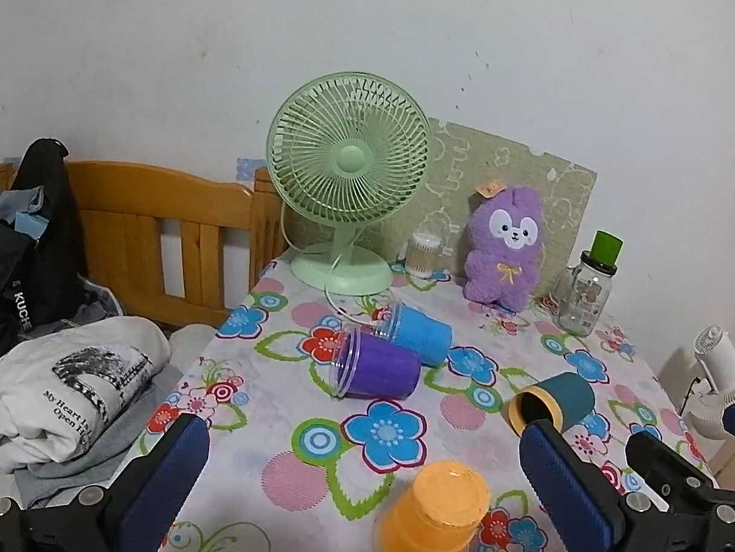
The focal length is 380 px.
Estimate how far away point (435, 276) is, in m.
0.695
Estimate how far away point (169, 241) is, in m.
0.734
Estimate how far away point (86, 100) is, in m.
0.583
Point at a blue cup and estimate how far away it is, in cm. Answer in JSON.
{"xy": [416, 331], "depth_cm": 41.6}
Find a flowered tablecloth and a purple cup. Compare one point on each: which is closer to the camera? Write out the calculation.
Flowered tablecloth: at (297, 493), depth ≈ 27.4 cm
Purple cup: at (373, 367), depth ≈ 35.1 cm
Compare the depths: 27.4 < 35.1
Answer: flowered tablecloth
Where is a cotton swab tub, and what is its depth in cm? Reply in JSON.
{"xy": [422, 252], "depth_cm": 65.8}
